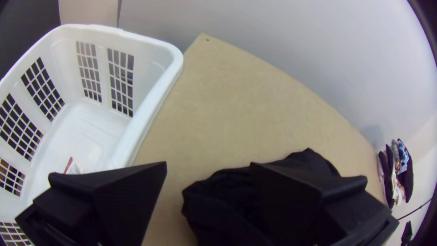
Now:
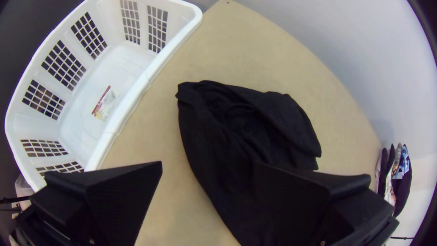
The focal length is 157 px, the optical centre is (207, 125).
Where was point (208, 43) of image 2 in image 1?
[198, 98]
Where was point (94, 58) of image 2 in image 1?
[50, 120]
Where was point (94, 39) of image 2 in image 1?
[49, 95]
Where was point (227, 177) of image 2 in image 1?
out of view
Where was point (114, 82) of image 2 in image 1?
[76, 152]
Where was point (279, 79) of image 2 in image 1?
[291, 131]
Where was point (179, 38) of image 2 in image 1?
[156, 94]
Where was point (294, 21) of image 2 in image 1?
[277, 54]
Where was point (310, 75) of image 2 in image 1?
[313, 114]
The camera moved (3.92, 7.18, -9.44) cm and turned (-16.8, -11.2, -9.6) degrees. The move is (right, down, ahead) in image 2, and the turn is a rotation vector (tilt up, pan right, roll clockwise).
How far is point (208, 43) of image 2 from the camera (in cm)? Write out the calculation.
Match in image 1: (198, 98)
Lens distortion: too large to triangulate
Estimated depth ≈ 29.4 cm
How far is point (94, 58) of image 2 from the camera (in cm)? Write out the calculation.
Match in image 1: (50, 120)
Lens distortion: too large to triangulate
Estimated depth ≈ 44.6 cm
